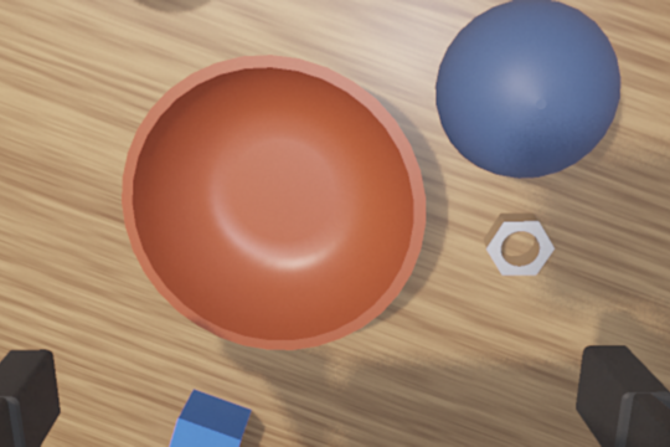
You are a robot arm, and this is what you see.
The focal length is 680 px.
Question: from the fingertips, is the nut under 10cm away
Answer: Yes.

Question: Which way in the onboard image, up or down, gets the tool pointing at the bowl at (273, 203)?
Answer: up

Question: Are the gripper and the surface at (398, 211) aligned to within 1cm?
Answer: No.

Question: In the gripper frame, what is the left/right and up/down move toward the ball, in centimeters? Use signs: + is left and up.
Answer: [-4.5, 5.7]

Question: which way to nudge the arm for the bowl, left or right
Answer: left

Question: What's the depth of the surface at (4, 344) in this frame, in centimeters?
Answer: 23.7

